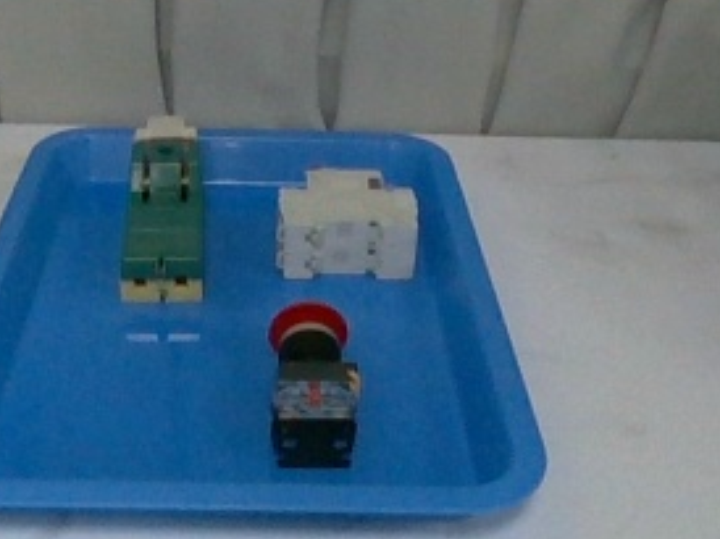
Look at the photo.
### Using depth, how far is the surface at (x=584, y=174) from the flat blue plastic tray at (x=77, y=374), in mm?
approximately 378 millimetres

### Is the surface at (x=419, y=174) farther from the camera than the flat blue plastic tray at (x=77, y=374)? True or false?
true

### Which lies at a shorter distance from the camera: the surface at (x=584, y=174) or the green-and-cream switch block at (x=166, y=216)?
the green-and-cream switch block at (x=166, y=216)

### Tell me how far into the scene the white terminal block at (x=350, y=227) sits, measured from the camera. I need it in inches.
approximately 22.7 inches

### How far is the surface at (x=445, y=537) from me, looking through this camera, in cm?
approximately 43.7 centimetres

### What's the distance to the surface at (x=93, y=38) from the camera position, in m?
approximately 0.673 metres

